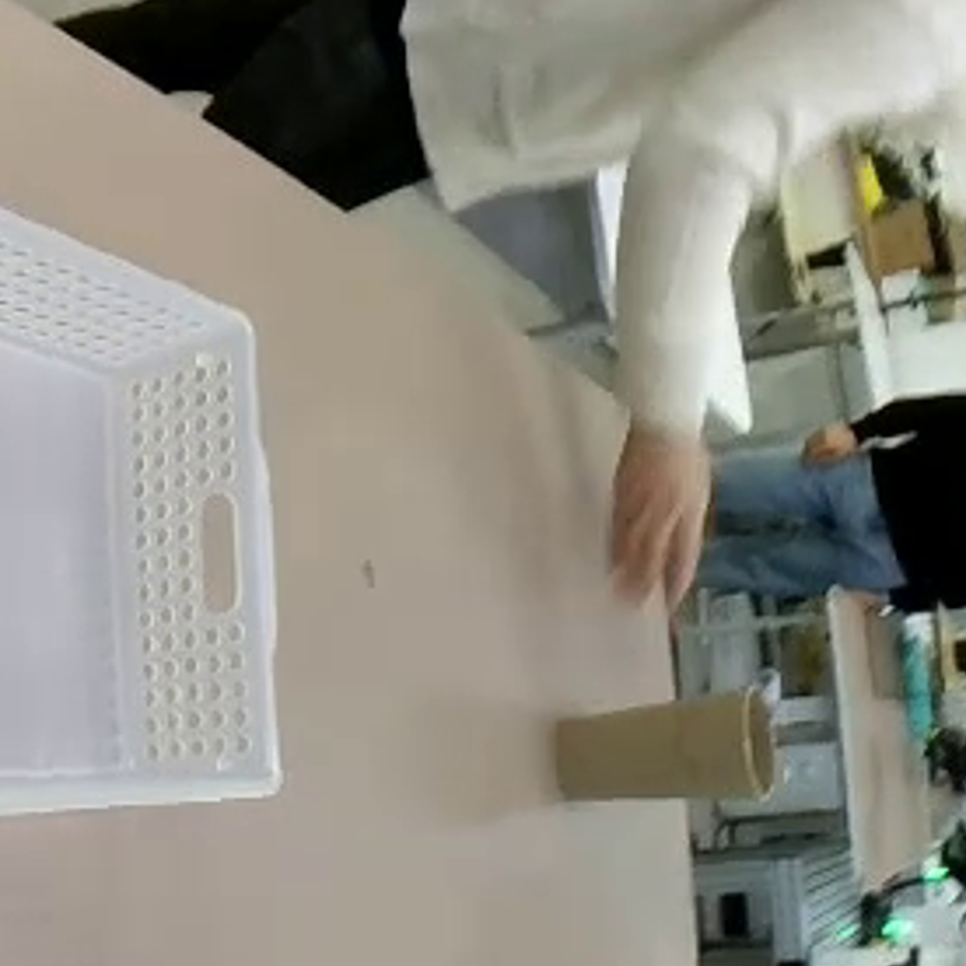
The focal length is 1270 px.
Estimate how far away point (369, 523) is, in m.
0.757
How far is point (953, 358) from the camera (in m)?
4.257
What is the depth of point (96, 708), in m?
0.530
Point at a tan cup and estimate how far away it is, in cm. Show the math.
Location: (705, 747)
Opposite edges: (558, 745), (771, 745)
Size in the image = 771 - 558 = 213 px
Physical size: about 16.4 cm
Distance from the camera = focal length * physical size / size in the image = 1270 * 16.4 / 213 = 97.8 cm
